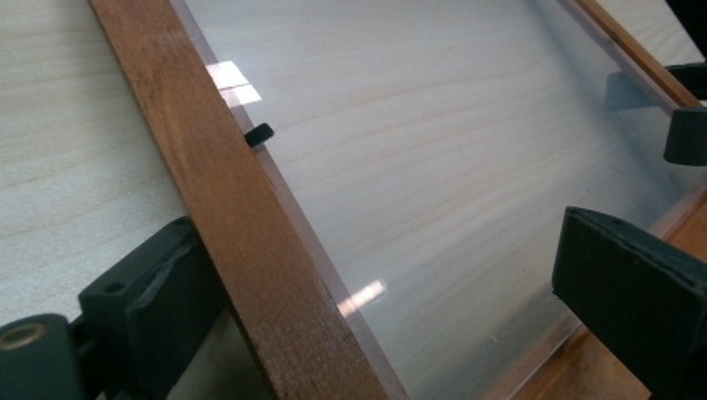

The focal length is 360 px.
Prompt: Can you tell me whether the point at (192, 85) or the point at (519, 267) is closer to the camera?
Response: The point at (192, 85).

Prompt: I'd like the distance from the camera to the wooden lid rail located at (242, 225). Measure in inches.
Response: Roughly 2.7 inches.

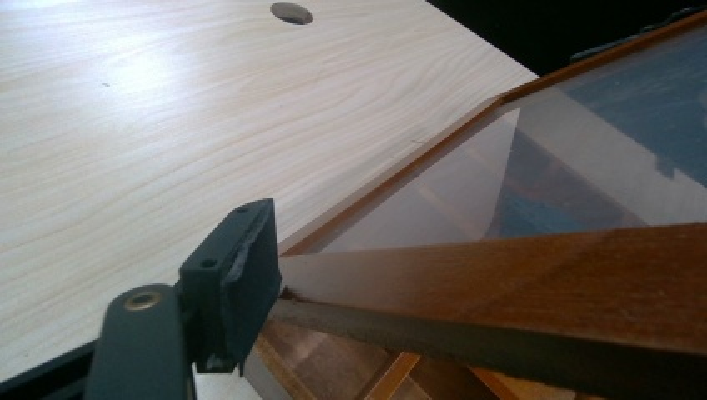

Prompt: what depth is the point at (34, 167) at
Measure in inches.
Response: Roughly 8.5 inches.

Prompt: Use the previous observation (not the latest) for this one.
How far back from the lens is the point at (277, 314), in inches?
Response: Roughly 2.6 inches.

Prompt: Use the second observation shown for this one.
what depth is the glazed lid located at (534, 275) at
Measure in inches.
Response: Roughly 2.2 inches.

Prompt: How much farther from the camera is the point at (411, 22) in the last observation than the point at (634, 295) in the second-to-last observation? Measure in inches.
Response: 16.8 inches.

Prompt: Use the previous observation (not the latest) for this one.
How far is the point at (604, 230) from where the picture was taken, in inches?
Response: Roughly 3.0 inches.

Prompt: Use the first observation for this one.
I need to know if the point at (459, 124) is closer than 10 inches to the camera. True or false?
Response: True.

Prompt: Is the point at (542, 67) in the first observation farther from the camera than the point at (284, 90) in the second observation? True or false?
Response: False.

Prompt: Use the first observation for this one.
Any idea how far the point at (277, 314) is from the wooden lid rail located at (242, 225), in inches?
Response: Roughly 0.7 inches.

